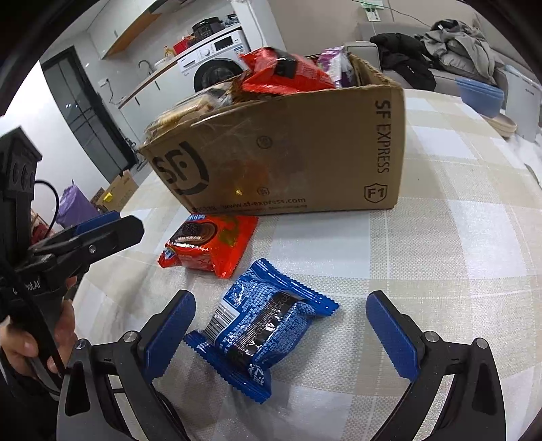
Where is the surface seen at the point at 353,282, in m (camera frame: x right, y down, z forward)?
(0.051, 0.033, 0.136)

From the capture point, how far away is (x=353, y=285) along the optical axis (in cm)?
13.5

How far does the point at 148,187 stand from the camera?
0.385 metres

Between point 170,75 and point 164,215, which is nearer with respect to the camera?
point 164,215

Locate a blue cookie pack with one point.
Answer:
[261,326]

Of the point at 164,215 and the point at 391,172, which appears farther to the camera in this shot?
the point at 164,215

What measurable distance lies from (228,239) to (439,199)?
200mm

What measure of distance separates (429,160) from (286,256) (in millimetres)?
193

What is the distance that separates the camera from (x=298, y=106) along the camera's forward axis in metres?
0.102

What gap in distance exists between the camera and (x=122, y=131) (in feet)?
6.573

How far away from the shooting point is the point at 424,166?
0.177m

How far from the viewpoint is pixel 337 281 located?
0.464ft

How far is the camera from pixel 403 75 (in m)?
0.866

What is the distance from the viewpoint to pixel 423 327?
9.8cm

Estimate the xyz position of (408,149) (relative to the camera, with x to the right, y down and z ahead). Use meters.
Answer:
(0.152, -0.102, 0.200)

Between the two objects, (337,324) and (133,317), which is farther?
(133,317)

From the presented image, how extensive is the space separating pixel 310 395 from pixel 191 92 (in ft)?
7.911

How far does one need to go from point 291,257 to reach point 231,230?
6.2cm
